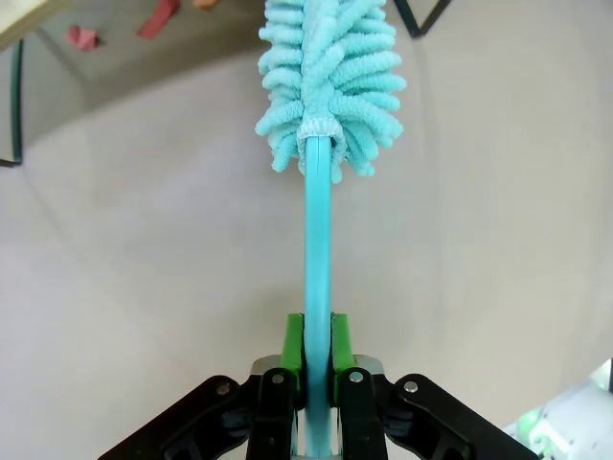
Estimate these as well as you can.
Could you tell me how far apart the surface at [83, 125] and the surface at [339, 344] really are?
A) 290 millimetres
B) 1129 millimetres
C) 572 millimetres
D) 147 millimetres
Answer: A
Could you tell me how far apart the surface at [202, 288] and the surface at [431, 16] really are?
A) 317 millimetres
B) 1007 millimetres
C) 565 millimetres
Answer: A
Could you tell me how far apart the surface at [19, 164] and the surface at [19, 196] really are (millimetres)?
Answer: 33 millimetres
The surface at [431, 16]: how much farther than the surface at [339, 344]?
A) 285 millimetres
B) 574 millimetres
C) 70 millimetres
D) 141 millimetres
Answer: D
In this picture, how far from the camera is the surface at [19, 164]?
A) 487 millimetres
B) 252 millimetres
Answer: B
Give me the depth of the surface at [83, 125].
A) 493 millimetres
B) 70 millimetres
C) 134 millimetres
D) 257 millimetres
Answer: D
Give me the depth of the surface at [202, 288].
A) 270 millimetres
B) 138 millimetres
Answer: A
how far away is the surface at [19, 196] from the camera in this shot
A) 254 millimetres
B) 119 millimetres
C) 56 millimetres
Answer: A
